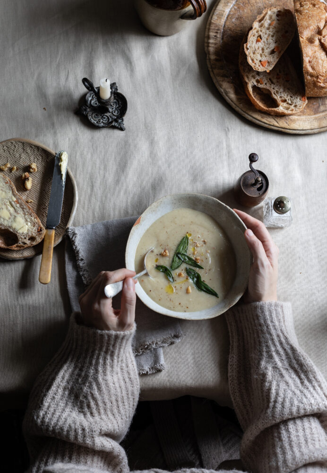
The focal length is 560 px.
Input: Judging by the image, how wide do you think the wooden pepper grinder at (251, 185) is? A rough figure will do. Don't use digits.
Output: fifty millimetres
Input: How far does the knife with wooden handle at (53, 215) extend at its longest? A rough figure will do. Don't use digits.
Output: two hundred six millimetres
Input: How wide is the ceramic bowl of soup at (189, 257) from the gripper's point of view? A rough figure will do. Don't use digits.
Output: one hundred ninety-five millimetres
Input: Estimate the real-world distance between the ribbed sweater cuff at (261, 320) and the beige linen napkin at (112, 257). A rough figure will do. Don't use digits.
Output: two hundred forty-five millimetres
Input: Give your best guess for how wide the knife with wooden handle at (53, 215) is. A rough figure will do. Don't use digits.
Output: nineteen millimetres
Input: Estimate the camera's range to the ceramic bowl of soup at (189, 257). A rough figure will do. Don't use digits.
Output: eight hundred thirty-eight millimetres
Input: How much distance separates the camera from the knife with wooden handle at (53, 215)? A rough figure will do. Don't use digits.
Output: eight hundred fifty-four millimetres
